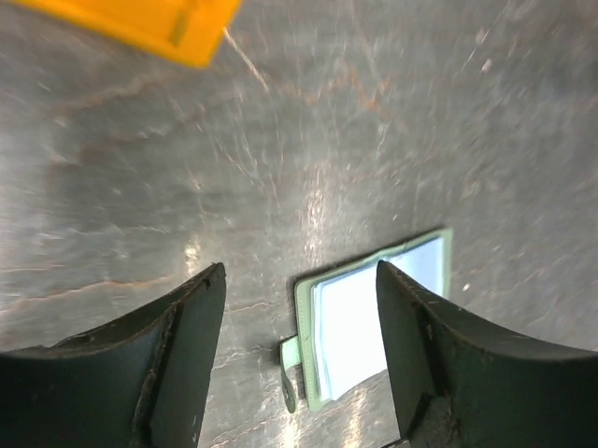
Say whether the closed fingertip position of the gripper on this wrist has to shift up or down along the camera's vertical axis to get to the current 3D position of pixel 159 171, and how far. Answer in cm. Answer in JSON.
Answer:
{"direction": "up", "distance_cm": 4.7}

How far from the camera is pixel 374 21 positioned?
23.5cm

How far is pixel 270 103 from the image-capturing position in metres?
0.208

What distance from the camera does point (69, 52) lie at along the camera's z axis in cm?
15.4

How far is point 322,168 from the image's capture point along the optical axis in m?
0.237

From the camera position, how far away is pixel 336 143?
0.239 m

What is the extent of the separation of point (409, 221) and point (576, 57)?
0.286 meters

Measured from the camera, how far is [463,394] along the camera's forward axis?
0.067 m

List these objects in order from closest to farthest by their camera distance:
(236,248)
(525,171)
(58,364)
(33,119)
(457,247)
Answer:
(58,364), (33,119), (236,248), (457,247), (525,171)

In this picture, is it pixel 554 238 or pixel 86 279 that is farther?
pixel 554 238

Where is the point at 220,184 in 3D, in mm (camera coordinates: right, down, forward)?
(-47, -22, 202)

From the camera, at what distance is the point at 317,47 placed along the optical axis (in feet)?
0.710

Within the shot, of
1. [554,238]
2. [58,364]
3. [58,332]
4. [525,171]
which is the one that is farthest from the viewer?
[554,238]

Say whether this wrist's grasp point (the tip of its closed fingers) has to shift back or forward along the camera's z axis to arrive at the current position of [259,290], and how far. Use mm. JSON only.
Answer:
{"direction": "forward", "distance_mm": 80}

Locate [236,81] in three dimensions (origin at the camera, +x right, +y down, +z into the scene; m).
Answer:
(-0.036, -0.077, 0.195)

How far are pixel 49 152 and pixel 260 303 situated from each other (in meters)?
0.138

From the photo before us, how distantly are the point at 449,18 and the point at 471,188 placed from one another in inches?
5.58

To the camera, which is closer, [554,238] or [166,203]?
[166,203]

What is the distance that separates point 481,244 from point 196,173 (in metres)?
0.288

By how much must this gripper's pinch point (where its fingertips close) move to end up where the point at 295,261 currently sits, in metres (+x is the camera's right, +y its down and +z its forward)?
(-0.004, 0.004, 0.091)

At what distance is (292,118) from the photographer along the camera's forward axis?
218 mm

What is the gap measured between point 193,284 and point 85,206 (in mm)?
85

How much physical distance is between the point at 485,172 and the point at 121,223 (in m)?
0.307

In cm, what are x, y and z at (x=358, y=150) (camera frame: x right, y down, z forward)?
(3.7, -5.1, 25.0)

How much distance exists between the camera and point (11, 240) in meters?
0.156

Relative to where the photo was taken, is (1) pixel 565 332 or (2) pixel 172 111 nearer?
(2) pixel 172 111

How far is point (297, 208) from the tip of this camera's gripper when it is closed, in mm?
88
